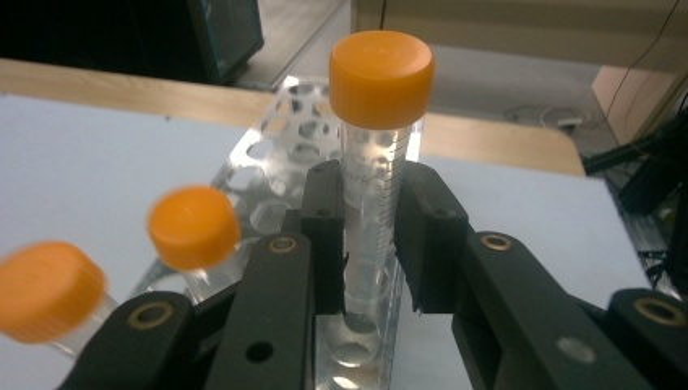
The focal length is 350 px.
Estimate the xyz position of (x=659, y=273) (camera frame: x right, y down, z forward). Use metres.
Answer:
(0.913, 0.228, 1.012)

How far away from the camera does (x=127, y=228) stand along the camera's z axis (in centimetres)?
25.1

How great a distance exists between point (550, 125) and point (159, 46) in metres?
1.666

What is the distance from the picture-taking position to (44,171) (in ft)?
0.966

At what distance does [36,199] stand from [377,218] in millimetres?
309

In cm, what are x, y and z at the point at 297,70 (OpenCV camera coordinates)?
(-24.9, -67.5, 192.0)

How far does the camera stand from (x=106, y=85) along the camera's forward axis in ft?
1.429

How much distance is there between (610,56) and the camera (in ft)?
3.832

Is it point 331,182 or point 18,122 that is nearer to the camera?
point 331,182

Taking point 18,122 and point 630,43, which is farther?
point 630,43

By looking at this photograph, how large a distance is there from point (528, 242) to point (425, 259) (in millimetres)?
206

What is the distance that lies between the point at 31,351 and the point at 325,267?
0.702 ft

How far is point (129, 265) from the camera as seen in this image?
0.753 ft

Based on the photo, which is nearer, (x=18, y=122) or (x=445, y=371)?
(x=445, y=371)

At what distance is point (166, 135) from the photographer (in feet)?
1.080

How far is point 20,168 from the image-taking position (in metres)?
0.297

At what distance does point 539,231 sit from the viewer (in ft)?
0.834
